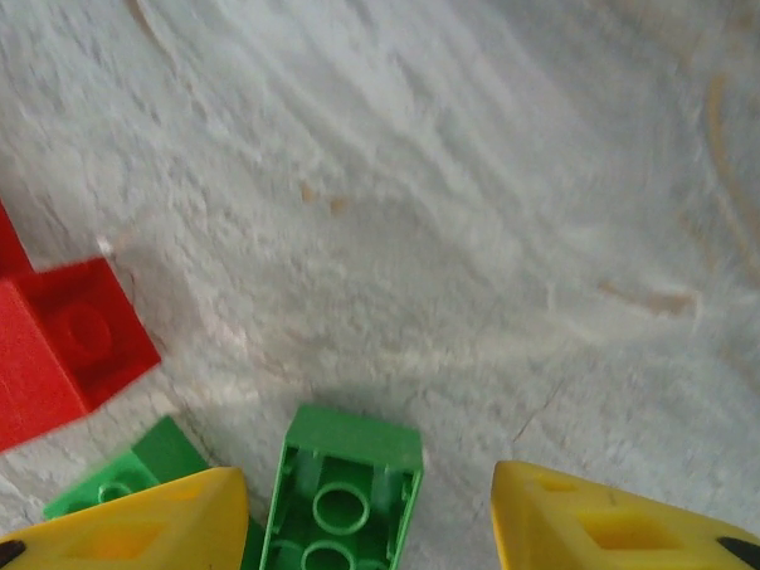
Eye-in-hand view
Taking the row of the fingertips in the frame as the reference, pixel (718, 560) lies below it.
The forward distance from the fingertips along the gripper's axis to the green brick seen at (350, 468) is 18 millimeters.
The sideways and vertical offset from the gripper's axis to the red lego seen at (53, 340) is 64 millimeters left and 23 millimeters up.
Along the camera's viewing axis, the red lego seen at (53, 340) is 98 millimeters out.
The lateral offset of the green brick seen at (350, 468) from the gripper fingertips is 4 millimeters left.
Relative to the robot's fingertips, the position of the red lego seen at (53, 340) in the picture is higher.
